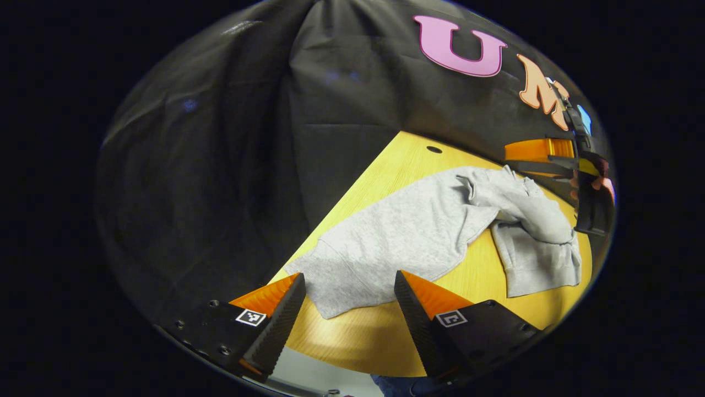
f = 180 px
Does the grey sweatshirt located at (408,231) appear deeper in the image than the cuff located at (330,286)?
Yes.
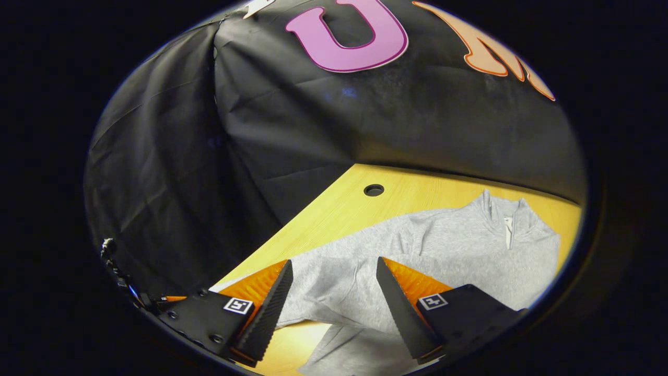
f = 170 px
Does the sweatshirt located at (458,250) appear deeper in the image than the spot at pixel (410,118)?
No.
